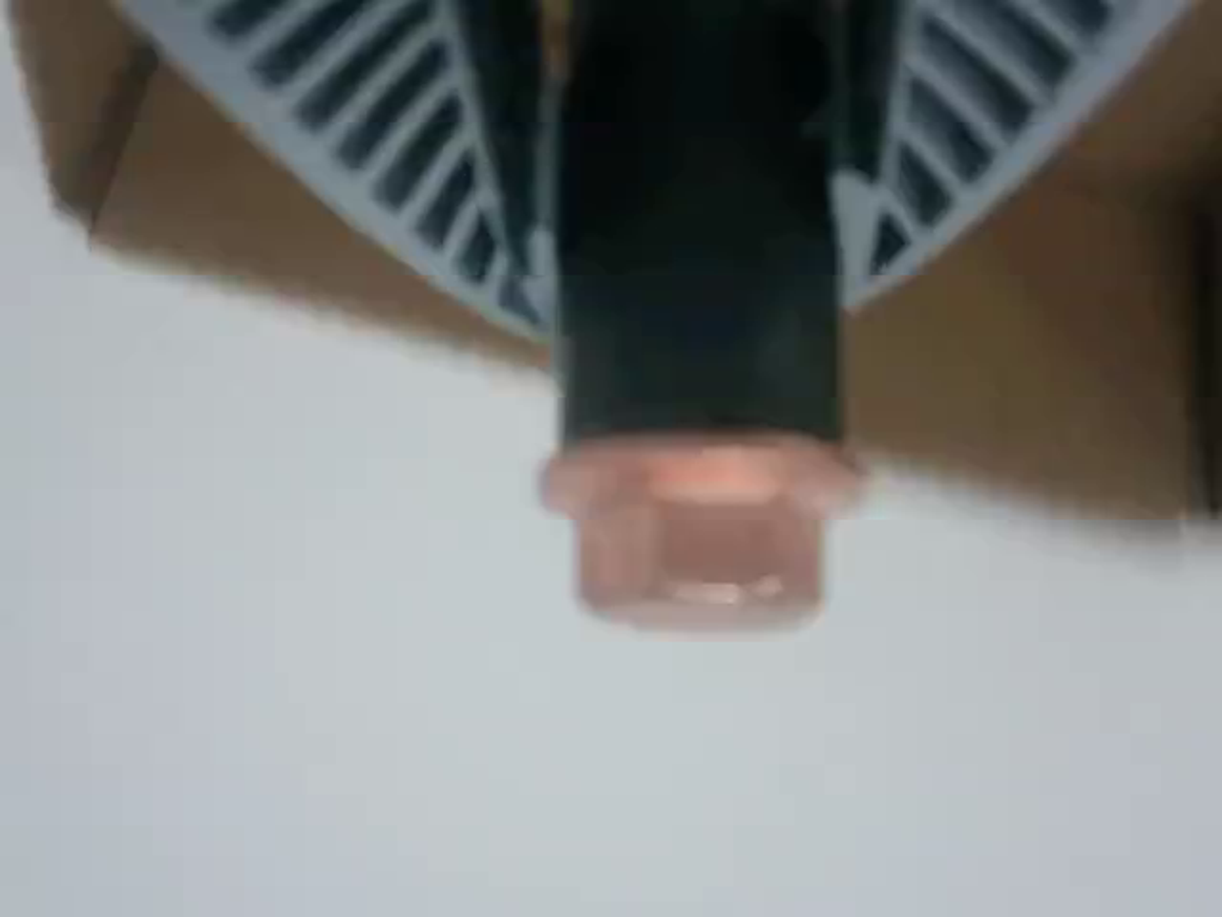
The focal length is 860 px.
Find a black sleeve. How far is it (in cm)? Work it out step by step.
Position in the image: (699, 249)
Opposite edges: (558, 220), (833, 220)
Apparent span = 833 - 558 = 275 px
Real span ≈ 4.0 cm
Depth = focal length · real span / apparent span = 860 · 4.0 / 275 = 12.5 cm
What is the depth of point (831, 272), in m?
0.12
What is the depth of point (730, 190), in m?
0.12
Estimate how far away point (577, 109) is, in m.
0.13
